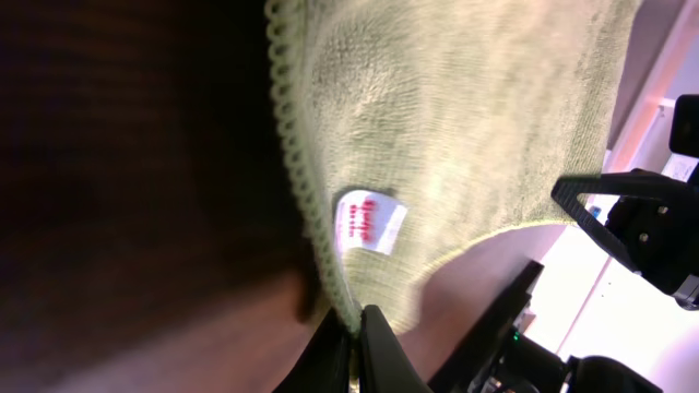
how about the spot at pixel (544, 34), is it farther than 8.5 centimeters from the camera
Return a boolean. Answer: True
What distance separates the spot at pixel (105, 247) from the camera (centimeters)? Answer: 6.2
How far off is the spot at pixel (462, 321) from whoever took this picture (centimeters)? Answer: 34.2
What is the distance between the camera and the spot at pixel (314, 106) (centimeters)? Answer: 8.4
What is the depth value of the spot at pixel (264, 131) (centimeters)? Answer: 7.9
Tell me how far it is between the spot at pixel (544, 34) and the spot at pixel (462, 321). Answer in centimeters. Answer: 26.3
